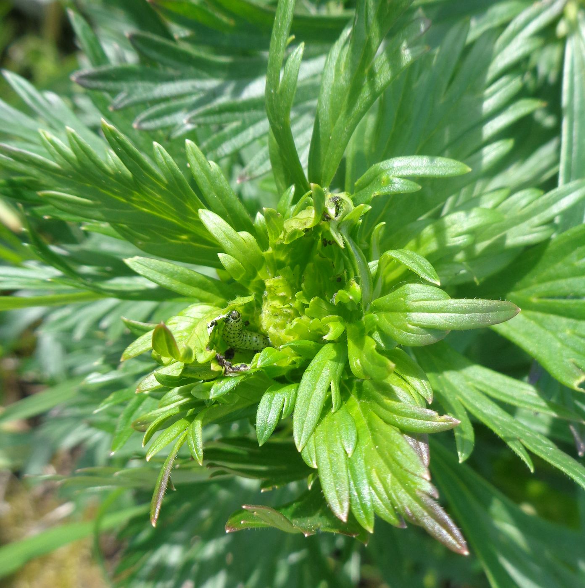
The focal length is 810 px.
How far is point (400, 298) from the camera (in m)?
0.168
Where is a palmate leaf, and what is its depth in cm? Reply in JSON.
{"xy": [379, 464], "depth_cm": 16.3}
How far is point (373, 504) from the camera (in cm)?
16.1
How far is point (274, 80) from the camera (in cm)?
17.9
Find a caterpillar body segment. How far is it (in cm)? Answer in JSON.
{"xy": [242, 334], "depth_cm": 18.2}
